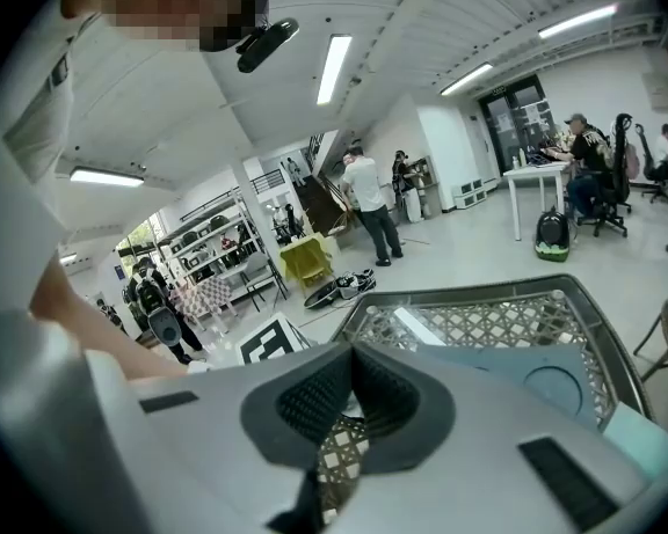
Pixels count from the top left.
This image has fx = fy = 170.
Is the spot at (x=456, y=284) nearer the camera than the spot at (x=273, y=294) is? Yes or no?
Answer:
Yes
I'd like the distance from the camera to the spot at (x=242, y=311). Answer in a sentence.
Answer:
The range from the camera to the spot at (x=242, y=311) is 9.5 ft.
How big is the depth gap between the spot at (x=256, y=276) and the spot at (x=355, y=167)? Answer in a sentence.
Answer:
The spot at (x=256, y=276) is farther from the camera than the spot at (x=355, y=167) by 4.3 ft.
Which is farther out, the spot at (x=416, y=155) or the spot at (x=227, y=343)? Answer in a sentence.
Answer:
Between the spot at (x=416, y=155) and the spot at (x=227, y=343), the more distant from the lens is the spot at (x=416, y=155).
distance the spot at (x=242, y=311) and the spot at (x=273, y=294)
Answer in a sentence.
Answer:
The segment joining the spot at (x=242, y=311) and the spot at (x=273, y=294) has a length of 2.0 ft.
how far between the spot at (x=456, y=284) and the spot at (x=416, y=155)
Answer in a sentence.
Answer:
From the spot at (x=456, y=284) to the spot at (x=416, y=155) it is 11.0 ft.
